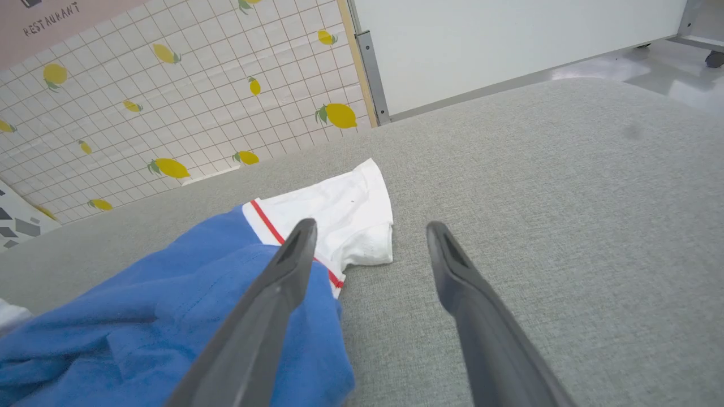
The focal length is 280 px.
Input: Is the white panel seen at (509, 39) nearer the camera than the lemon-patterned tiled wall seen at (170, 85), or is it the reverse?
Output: The lemon-patterned tiled wall
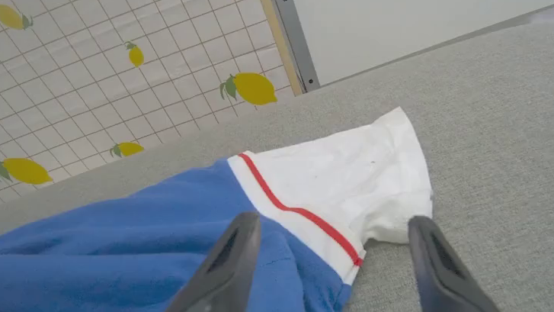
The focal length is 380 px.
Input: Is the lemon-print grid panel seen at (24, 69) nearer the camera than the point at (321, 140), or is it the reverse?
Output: The point at (321, 140)
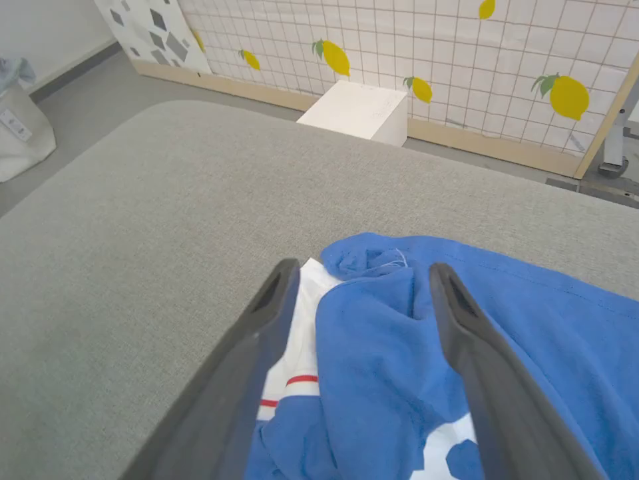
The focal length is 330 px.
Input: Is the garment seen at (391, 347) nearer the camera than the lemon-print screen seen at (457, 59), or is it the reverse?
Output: The garment
